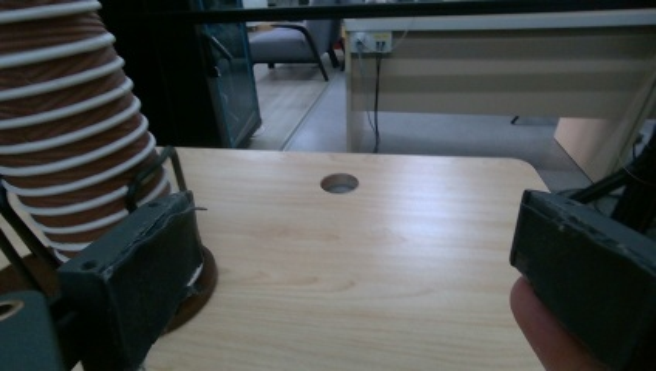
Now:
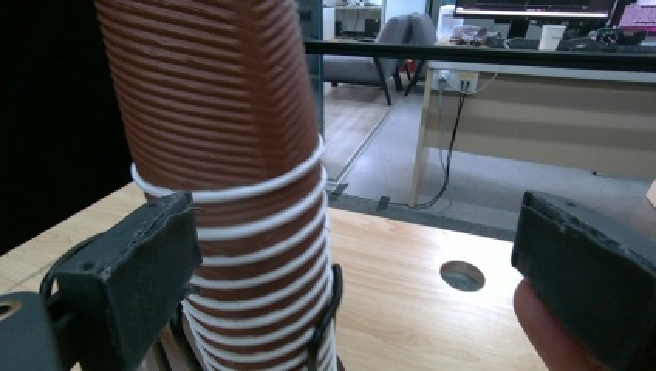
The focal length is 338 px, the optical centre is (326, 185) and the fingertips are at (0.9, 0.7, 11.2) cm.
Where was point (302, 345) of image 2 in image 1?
[118, 198]
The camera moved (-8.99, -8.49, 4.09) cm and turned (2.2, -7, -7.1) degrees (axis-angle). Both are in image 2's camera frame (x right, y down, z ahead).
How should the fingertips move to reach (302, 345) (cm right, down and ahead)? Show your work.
In image 1: (118, 198)
Lens distortion: small
With the camera's turn undone = (118, 198) rotated by (-2.2, 7, 7.1) degrees = (170, 188)
Disparity in y = 188 - 345 = -157 px
Pixels from centre = 188 - 185 = 3 px
Depth = (focal length * move down - pixels from centre * move ahead) / disparity = (338 * (-8.49) - 3 * 4.09) / (-157) = (-2869.62 - 12.27) / (-157) = -2881.89 / (-157) = 18.4 cm
Right of the camera = (x - centre x) * depth / focal length = (302 - 326) * 18.4 / 338 = -1.3 cm
Down from the camera = (y - centre y) * depth / focal length = (345 - 185) * 18.4 / 338 = 8.7 cm
From the fingertips = (right, down, depth) - fingertips = (-1.3, 8.7, 18.4) - (0.9, 0.7, 11.2) = (-2.2, 8.0, 7.2) cm
Would the fingertips close on that exact spot? no
